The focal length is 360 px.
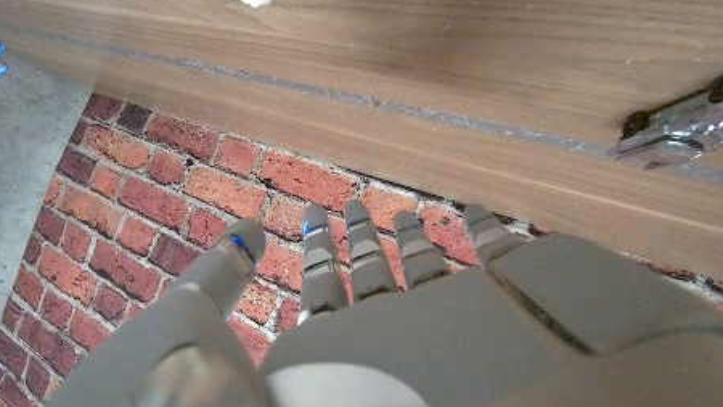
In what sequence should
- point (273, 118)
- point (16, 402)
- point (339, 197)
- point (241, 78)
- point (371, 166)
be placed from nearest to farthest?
point (241, 78)
point (273, 118)
point (371, 166)
point (339, 197)
point (16, 402)

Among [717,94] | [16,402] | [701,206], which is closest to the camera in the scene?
[717,94]

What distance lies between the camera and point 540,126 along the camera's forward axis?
0.258m

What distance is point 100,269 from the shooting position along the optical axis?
26.82 inches

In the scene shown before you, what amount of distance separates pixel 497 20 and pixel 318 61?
0.138 metres

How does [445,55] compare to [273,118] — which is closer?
[445,55]

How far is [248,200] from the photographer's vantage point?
62.5 centimetres

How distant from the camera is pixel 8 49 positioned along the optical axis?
2.110 ft

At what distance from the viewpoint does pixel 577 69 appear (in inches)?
7.63

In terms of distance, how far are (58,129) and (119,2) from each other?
2.354 ft

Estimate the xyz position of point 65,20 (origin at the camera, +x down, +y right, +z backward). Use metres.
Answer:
(-0.192, -0.339, -0.374)

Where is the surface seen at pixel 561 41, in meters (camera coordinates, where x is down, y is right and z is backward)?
(-0.069, 0.091, -0.179)

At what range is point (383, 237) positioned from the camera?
0.558 m

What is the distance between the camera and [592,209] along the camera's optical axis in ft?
1.253

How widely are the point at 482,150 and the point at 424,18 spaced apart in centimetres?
16.3

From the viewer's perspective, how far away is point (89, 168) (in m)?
0.737

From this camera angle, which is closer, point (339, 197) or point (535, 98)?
point (535, 98)

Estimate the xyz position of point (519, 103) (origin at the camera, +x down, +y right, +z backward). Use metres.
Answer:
(-0.057, 0.098, -0.241)

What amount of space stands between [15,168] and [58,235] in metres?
0.180

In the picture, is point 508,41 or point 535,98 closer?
point 508,41

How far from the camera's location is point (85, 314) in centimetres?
67.0

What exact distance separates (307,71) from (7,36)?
62.6cm

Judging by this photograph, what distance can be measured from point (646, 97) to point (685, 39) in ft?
0.142
